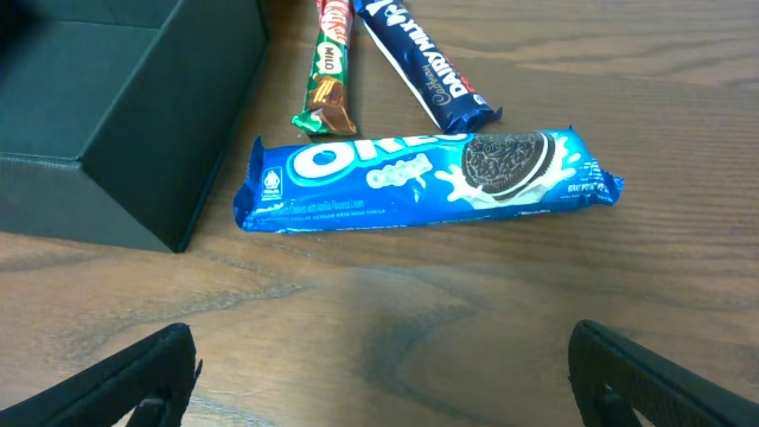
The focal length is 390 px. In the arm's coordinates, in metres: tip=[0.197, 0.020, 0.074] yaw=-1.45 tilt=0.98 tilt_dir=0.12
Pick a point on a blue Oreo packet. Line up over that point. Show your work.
Blue Oreo packet: pixel (388, 183)
Where the gripper would land: (377, 394)
Offset right in the image ~ 0.005 m
Offset up in the image ~ 0.088 m
Image right, in the arm's axes = (cos(yaw), sin(yaw)) = (cos(-1.45), sin(-1.45)) = (0.121, -0.993)
Image up, in the arm's axes = (-sin(yaw), cos(yaw)) = (0.993, 0.121)
Move = offset right * image right + offset up * image up = 0.005 * (0.121, -0.993) + 0.088 * (0.993, 0.121) = (0.088, 0.006) m
New position = tip + move = (0.197, 0.020) + (0.088, 0.006) = (0.285, 0.026) m
Distance to move = sqrt(0.088**2 + 0.006**2) = 0.088 m
Lined up already (within 0.02 m)? 0.088 >= 0.02, so no
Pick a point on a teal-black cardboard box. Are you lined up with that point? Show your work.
Teal-black cardboard box: pixel (88, 114)
Where the gripper would land: (377, 394)
Offset right in the image ~ -0.190 m
Offset up in the image ~ 0.163 m
Image right, in the arm's axes = (cos(yaw), sin(yaw)) = (cos(-1.45), sin(-1.45)) = (0.121, -0.993)
Image up, in the arm's axes = (-sin(yaw), cos(yaw)) = (0.993, 0.121)
Move = offset right * image right + offset up * image up = -0.190 * (0.121, -0.993) + 0.163 * (0.993, 0.121) = (0.139, 0.208) m
New position = tip + move = (0.197, 0.020) + (0.139, 0.208) = (0.336, 0.228) m
Distance to move = sqrt(0.139**2 + 0.208**2) = 0.250 m
Lined up (within 0.02 m)? 0.250 >= 0.02, so no
